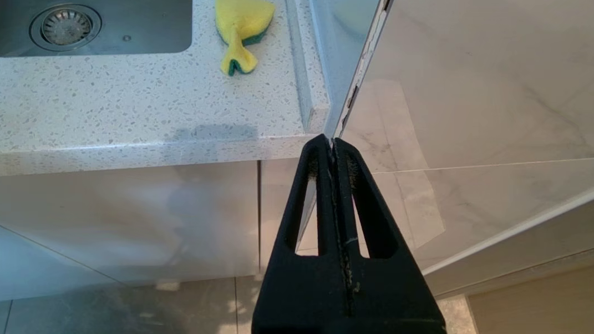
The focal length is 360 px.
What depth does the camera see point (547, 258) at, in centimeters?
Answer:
The image puts point (547, 258) at a depth of 76.0 cm.
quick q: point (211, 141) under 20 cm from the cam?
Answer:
nope
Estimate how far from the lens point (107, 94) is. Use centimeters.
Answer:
Point (107, 94) appears at a camera distance of 31.5 cm.
